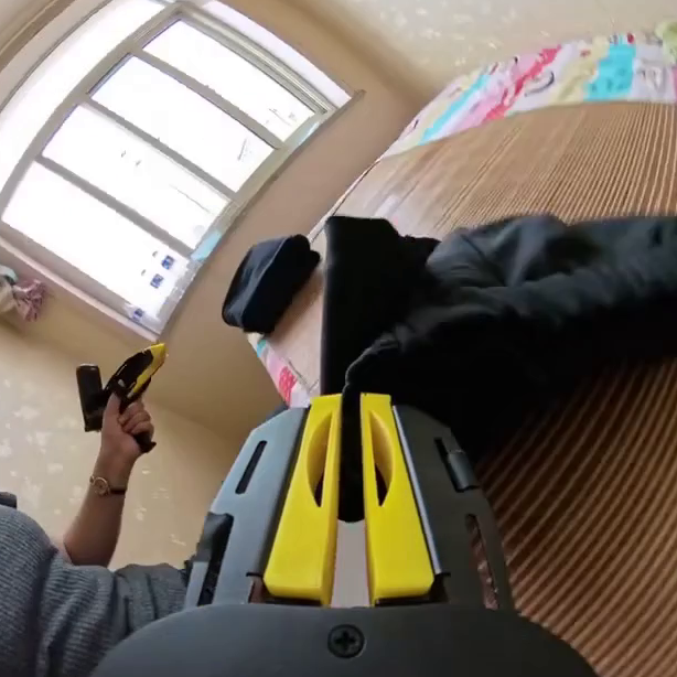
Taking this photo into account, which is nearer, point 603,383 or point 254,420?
point 603,383

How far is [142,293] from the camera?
62.58 inches

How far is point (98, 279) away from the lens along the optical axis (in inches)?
58.89

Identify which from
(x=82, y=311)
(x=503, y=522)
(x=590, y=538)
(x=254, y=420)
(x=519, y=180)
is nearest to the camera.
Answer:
(x=590, y=538)

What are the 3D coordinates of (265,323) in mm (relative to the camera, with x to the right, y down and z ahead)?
(-218, -48, 919)

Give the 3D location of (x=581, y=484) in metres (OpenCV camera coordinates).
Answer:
(0.171, 0.092, 0.158)

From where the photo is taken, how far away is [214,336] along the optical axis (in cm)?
168.6

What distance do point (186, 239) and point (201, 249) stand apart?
12.9 cm

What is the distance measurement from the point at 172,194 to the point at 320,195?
84.1 cm

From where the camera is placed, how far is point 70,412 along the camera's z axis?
1.038 meters

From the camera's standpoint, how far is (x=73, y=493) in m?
0.739

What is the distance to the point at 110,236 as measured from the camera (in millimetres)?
1489

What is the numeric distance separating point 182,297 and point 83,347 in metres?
0.642

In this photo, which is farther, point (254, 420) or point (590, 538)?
point (254, 420)

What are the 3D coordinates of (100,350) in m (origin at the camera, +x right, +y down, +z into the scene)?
(-1.309, -0.001, 1.440)

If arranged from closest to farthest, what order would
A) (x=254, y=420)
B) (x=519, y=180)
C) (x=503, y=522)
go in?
(x=503, y=522), (x=519, y=180), (x=254, y=420)

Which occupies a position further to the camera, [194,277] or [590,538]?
[194,277]

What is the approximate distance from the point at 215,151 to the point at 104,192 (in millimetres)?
677

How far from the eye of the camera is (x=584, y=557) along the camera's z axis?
12.5 cm

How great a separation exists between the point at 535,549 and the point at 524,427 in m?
0.099

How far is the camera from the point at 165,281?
1622 mm

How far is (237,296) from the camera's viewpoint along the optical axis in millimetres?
974

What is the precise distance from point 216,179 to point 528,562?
6.664 ft
